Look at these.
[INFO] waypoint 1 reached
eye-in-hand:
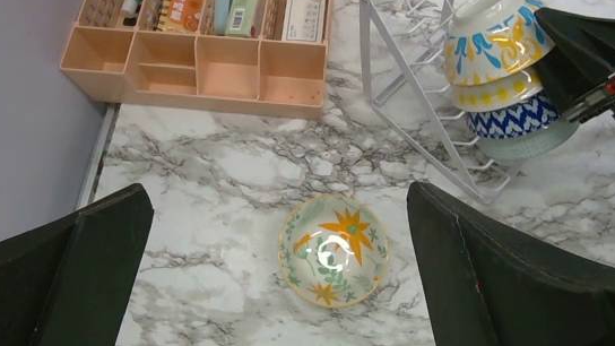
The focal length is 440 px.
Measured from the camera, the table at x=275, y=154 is 0.584 meters away.
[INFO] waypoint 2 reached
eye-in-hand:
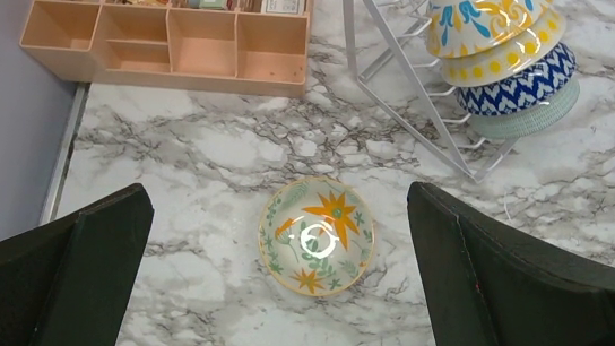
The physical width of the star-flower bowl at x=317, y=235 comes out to 0.120 meters.
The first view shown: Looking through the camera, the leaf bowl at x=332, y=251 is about 0.525 meters away.
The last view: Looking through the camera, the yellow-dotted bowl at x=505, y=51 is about 0.388 meters away.
